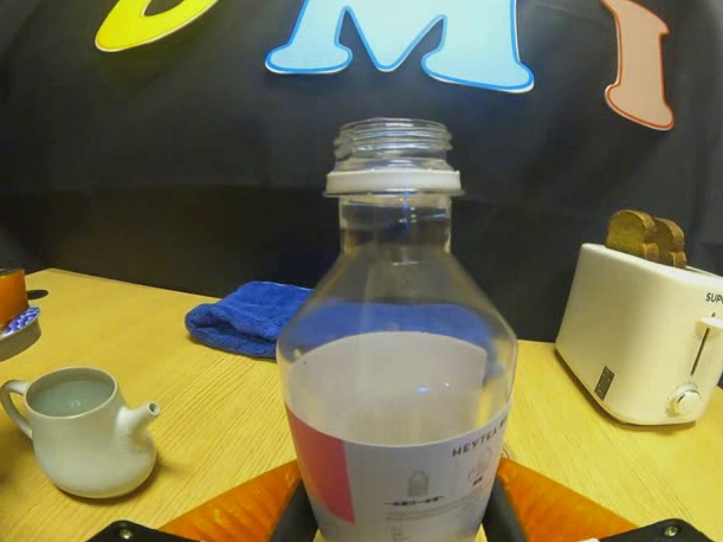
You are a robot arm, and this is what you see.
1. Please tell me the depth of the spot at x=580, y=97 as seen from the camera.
37.7 centimetres
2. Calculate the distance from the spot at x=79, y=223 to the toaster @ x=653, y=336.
80.4 centimetres
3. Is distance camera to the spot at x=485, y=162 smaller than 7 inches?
no
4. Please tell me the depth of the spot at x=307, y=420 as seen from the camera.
7.5 centimetres
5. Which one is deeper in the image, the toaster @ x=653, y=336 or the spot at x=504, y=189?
the spot at x=504, y=189
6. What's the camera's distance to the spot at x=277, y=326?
34.7 centimetres
